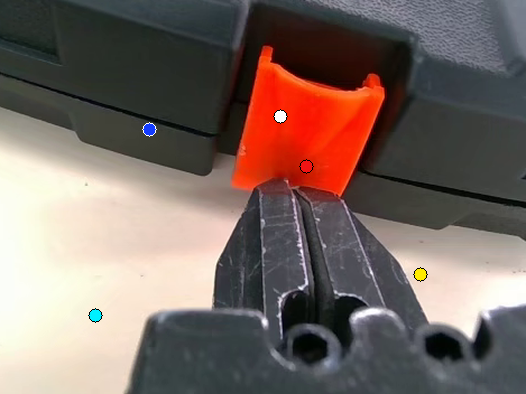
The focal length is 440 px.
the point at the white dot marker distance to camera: 8.7 cm
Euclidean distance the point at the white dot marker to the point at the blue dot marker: 4.0 cm
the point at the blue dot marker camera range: 11.1 cm
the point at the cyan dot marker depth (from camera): 11.1 cm
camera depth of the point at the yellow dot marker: 13.0 cm
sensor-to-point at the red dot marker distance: 9.3 cm
